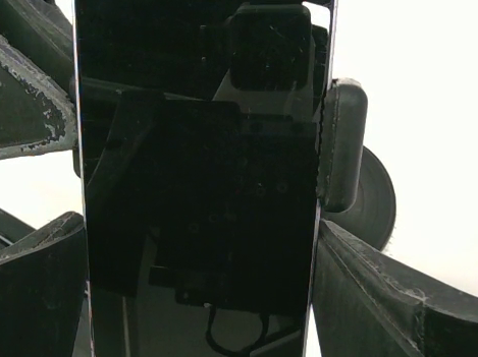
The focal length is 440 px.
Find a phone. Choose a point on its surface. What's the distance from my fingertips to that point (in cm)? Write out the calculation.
Where the fingertips would meet: pixel (198, 225), depth ≈ 14.9 cm
Phone: pixel (204, 38), depth ≈ 11.1 cm
Forward = object depth − fingertip depth = 11.1 − 14.9 = -3.8 cm
Right of the fingertips ≈ 0.2 cm
Down from the fingertips ≈ -5.2 cm
Straight-line distance = √(forward² + right² + down²) = √((-3.8)² + 0.2² + (-5.2)²) = 6.4 cm
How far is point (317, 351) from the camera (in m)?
0.316
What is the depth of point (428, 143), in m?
0.323
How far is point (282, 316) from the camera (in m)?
0.129
